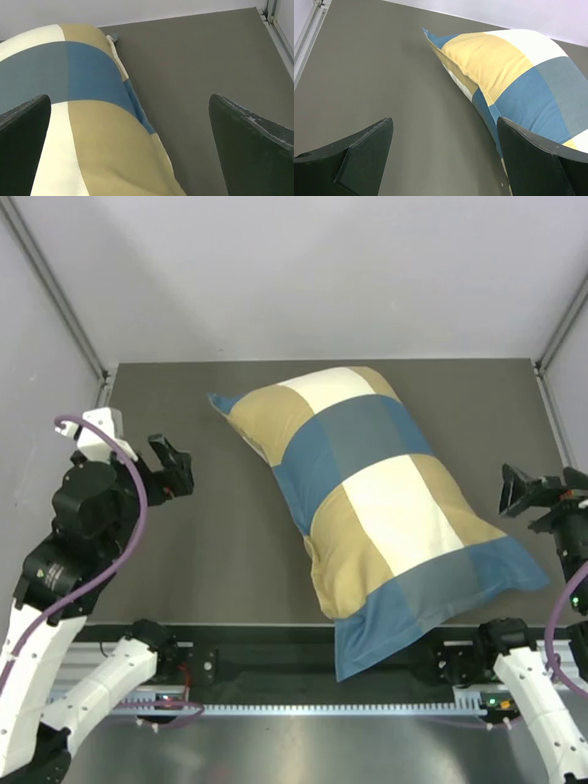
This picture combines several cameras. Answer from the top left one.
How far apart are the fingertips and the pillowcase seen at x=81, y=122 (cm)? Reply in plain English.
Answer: 23.0 centimetres from the fingertips.
